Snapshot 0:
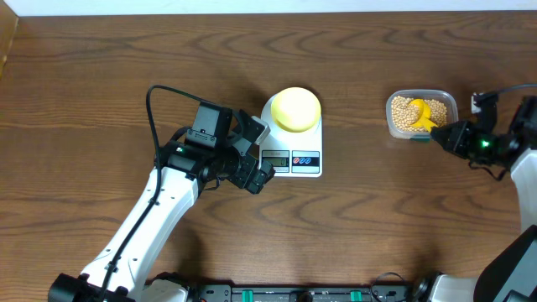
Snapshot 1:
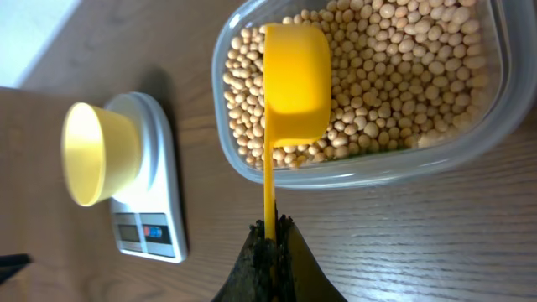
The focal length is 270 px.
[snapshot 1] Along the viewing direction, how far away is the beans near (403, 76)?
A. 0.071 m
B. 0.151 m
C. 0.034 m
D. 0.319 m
B.
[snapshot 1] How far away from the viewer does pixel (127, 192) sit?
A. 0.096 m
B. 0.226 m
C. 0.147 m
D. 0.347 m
D.
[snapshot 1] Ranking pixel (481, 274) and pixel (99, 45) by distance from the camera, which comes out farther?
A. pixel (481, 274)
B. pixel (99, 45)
B.
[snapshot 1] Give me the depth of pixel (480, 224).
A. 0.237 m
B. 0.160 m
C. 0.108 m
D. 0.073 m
B.
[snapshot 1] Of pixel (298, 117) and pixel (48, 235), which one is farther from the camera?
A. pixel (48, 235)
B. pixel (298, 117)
A.
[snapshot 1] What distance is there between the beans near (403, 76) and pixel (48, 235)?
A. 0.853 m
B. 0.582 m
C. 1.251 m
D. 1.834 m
A.
